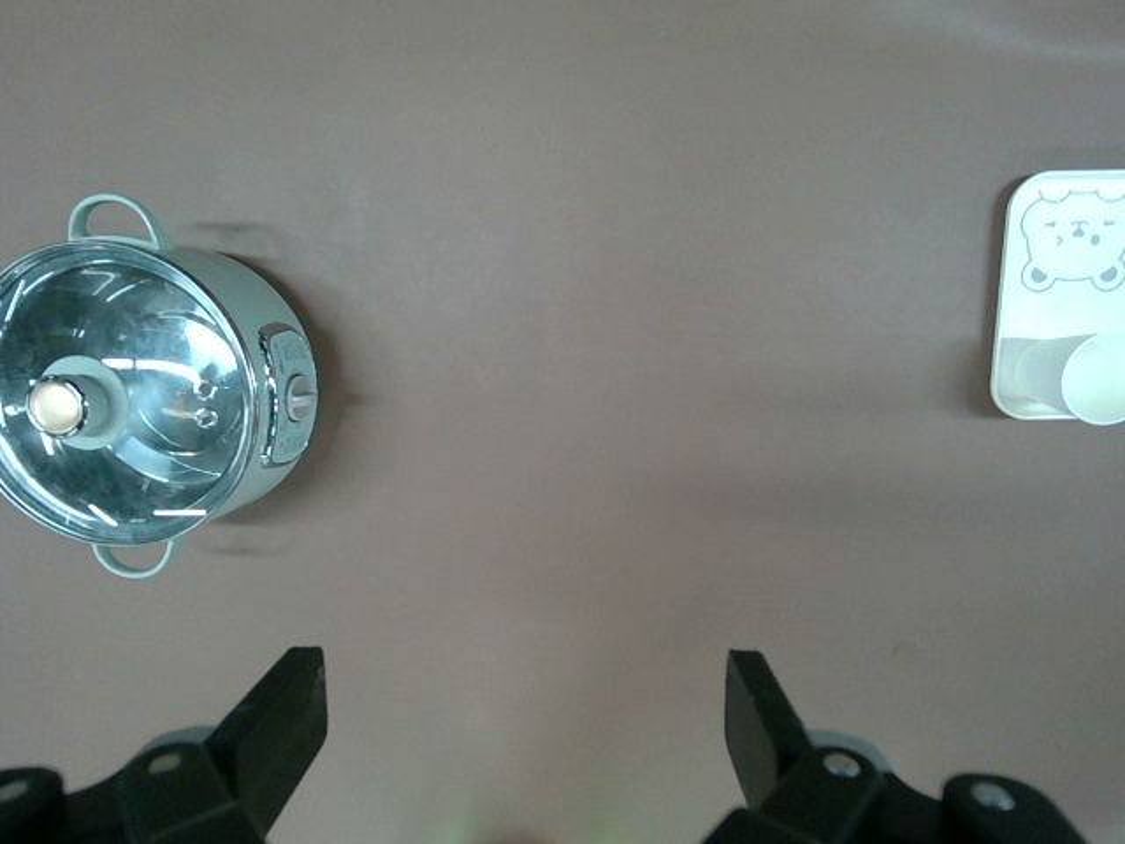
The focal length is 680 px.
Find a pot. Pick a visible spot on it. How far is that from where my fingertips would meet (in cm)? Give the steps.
Where the fingertips would meet: at (525, 687), depth ≈ 16.4 cm
Pot: at (159, 370), depth ≈ 58.9 cm
Forward = object depth - fingertip depth = 58.9 - 16.4 = 42.5 cm
Right of the fingertips ≈ -34.6 cm
Down from the fingertips ≈ -11.4 cm
Total distance = √(forward² + right² + down²) = √(42.5² + (-34.6)² + (-11.4)²) = 56.0 cm
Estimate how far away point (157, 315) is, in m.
0.576
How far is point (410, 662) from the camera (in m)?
0.707
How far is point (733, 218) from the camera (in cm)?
62.2
